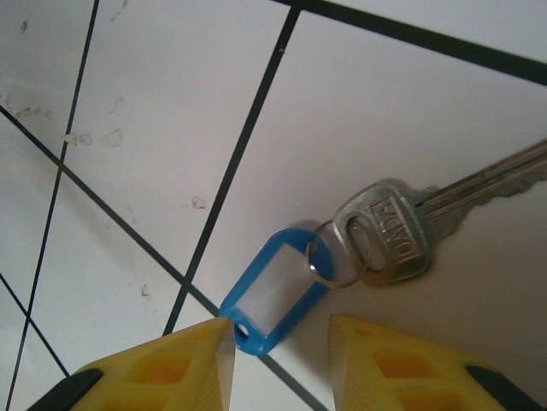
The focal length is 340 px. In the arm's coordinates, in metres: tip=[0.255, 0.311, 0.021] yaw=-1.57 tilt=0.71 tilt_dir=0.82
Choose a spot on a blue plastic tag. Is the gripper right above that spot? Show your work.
Blue plastic tag: at (273, 292)
Where the gripper would land: (294, 325)
Offset right in the picture ≈ -0.008 m
Offset up in the picture ≈ 0.009 m
Picture right, in the arm's axes = (cos(yaw), sin(yaw)) = (cos(-1.57), sin(-1.57)) = (0.001, -1.000)
Picture up, in the arm's axes = (-sin(yaw), cos(yaw)) = (1.000, 0.001)
Move = offset right × picture right + offset up × picture up = -0.008 × (0.001, -1.000) + 0.009 × (1.000, 0.001) = (0.009, 0.008) m
New position = tip + move = (0.255, 0.311) + (0.009, 0.008) = (0.264, 0.319) m
Distance to move = √(0.009² + 0.008²) = 0.012 m
Lined up (within 0.02 m)? 0.012 < 0.02, so yes
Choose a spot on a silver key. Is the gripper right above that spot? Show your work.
Silver key: at (385, 232)
Where the gripper would land: (294, 325)
Offset right in the picture ≈ 0.026 m
Offset up in the picture ≈ 0.028 m
Picture right, in the arm's axes = (cos(yaw), sin(yaw)) = (cos(-1.57), sin(-1.57)) = (0.001, -1.000)
Picture up, in the arm's axes = (-sin(yaw), cos(yaw)) = (1.000, 0.001)
Move = offset right × picture right + offset up × picture up = 0.026 × (0.001, -1.000) + 0.028 × (1.000, 0.001) = (0.028, -0.026) m
New position = tip + move = (0.255, 0.311) + (0.028, -0.026) = (0.283, 0.285) m
Distance to move = √(0.028² + (-0.026)²) = 0.038 m
Lined up (within 0.02 m)? 0.038 ≥ 0.02, so no
